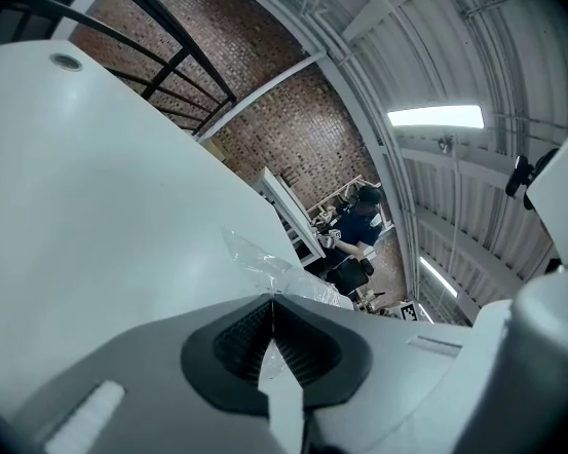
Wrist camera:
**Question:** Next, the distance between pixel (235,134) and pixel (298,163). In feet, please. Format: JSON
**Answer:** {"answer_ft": 3.6}

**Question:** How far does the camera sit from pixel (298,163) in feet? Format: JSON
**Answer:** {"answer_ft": 8.1}

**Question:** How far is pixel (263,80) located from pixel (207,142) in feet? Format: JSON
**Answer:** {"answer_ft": 4.1}

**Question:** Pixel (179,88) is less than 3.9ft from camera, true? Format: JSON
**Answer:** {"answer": false}

